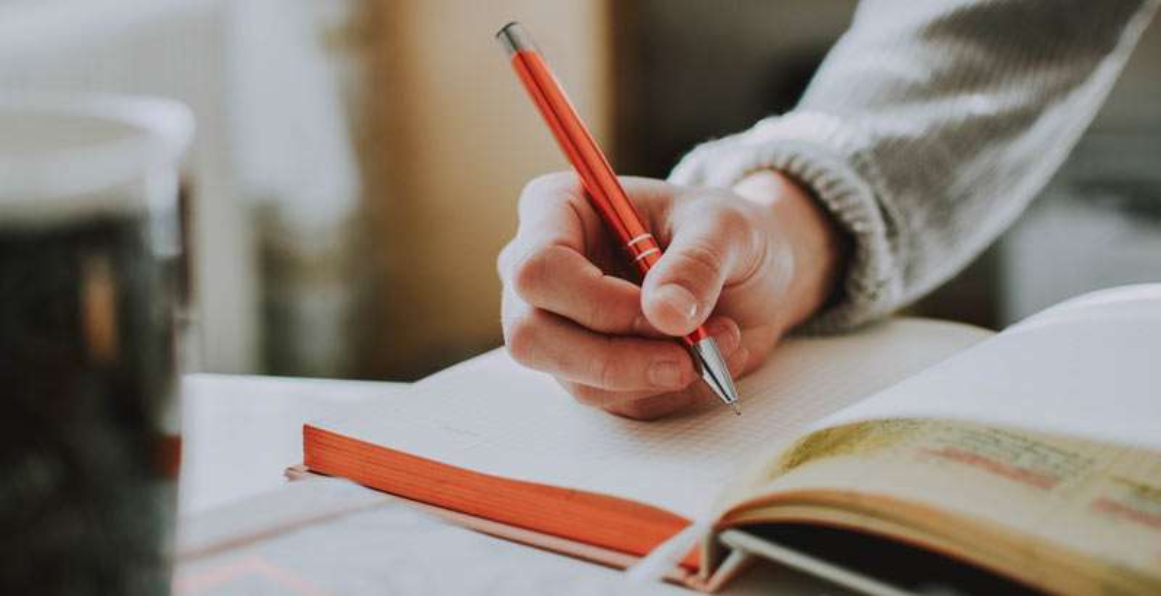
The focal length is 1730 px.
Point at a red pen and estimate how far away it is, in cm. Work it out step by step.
Location: (604, 190)
Edge pixels: (505, 25), (737, 411)
Apparent span = √((737 - 505)² + (411 - 25)²) = 450 px
Real span ≈ 13.0 cm
Depth = focal length × real span / apparent span = 1730 × 13.0 / 450 = 50.0 cm
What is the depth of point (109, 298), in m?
0.31
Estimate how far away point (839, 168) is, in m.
0.58
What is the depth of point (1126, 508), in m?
0.38
